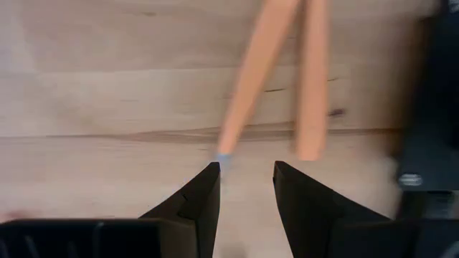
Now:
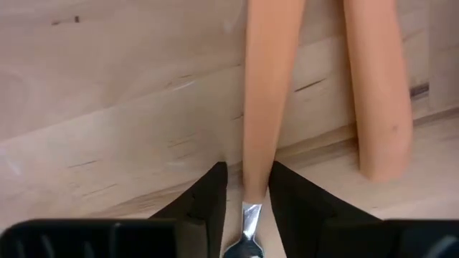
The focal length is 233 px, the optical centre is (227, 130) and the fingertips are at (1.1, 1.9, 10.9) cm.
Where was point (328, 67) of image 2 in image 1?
[290, 82]
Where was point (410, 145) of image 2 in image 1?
[324, 144]
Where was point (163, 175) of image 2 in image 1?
[171, 122]
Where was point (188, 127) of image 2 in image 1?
[196, 96]
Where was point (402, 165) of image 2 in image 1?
[316, 153]
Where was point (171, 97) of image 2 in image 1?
[193, 75]
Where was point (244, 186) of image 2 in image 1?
[220, 140]
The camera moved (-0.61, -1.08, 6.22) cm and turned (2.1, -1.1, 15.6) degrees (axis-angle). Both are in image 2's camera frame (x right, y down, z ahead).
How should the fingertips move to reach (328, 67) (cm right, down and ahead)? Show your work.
Match in image 1: (290, 82)
Lens distortion: small
With the camera's turn undone = (290, 82) rotated by (-2.1, 1.1, -15.6) degrees = (280, 75)
Disparity in x = 280 - 328 = -48 px
Pixels from centre = 280 - 227 = 53 px
Depth = (focal length * move right - pixels from centre * move ahead) / disparity = (233 * (-0.61) - 53 * 6.22) / (-48) = (-142.13 - 329.66) / (-48) = -471.79 / (-48) = 9.8 cm
Right of the camera = (x - centre x) * depth / focal length = (328 - 227) * 9.8 / 233 = 4.2 cm
Down from the camera = (y - centre y) * depth / focal length = (67 - 130) * 9.8 / 233 = -2.6 cm
From the fingertips = (right, down, depth) - fingertips = (4.2, -2.6, 9.8) - (1.1, 1.9, 10.9) = (3.1, -4.5, -1.1) cm
Would the fingertips close on that exact spot? no
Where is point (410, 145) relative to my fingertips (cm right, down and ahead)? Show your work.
Match in image 1: (324, 144)
Lens distortion: small
With the camera's turn undone = (324, 144) rotated by (-2.1, 1.1, -15.6) degrees = (331, 125)
Disparity in x = 331 - 410 = -79 px
Pixels from centre = 331 - 227 = 104 px
Depth = (focal length * move right - pixels from centre * move ahead) / disparity = (233 * (-0.61) - 104 * 6.22) / (-79) = (-142.13 - 646.88) / (-79) = -789.01 / (-79) = 10.0 cm
Right of the camera = (x - centre x) * depth / focal length = (410 - 227) * 10.0 / 233 = 7.9 cm
Down from the camera = (y - centre y) * depth / focal length = (145 - 130) * 10.0 / 233 = 0.6 cm
From the fingertips = (right, down, depth) - fingertips = (7.9, 0.6, 10.0) - (1.1, 1.9, 10.9) = (6.8, -1.3, -0.9) cm
Would the fingertips close on that exact spot? no
